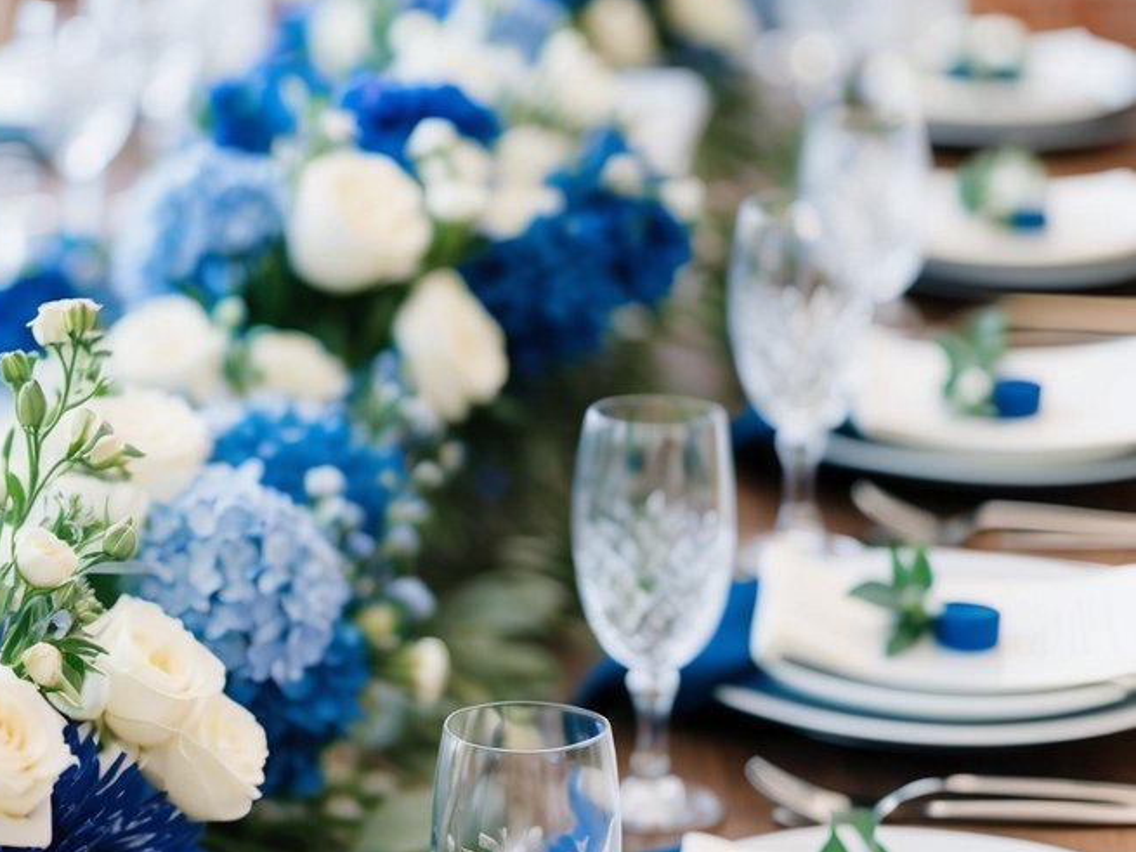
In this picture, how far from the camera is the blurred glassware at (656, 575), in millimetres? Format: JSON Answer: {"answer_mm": 1617}
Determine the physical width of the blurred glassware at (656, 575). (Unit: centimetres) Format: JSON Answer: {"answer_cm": 6.1}
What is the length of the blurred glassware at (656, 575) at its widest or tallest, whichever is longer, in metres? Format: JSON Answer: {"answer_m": 0.183}
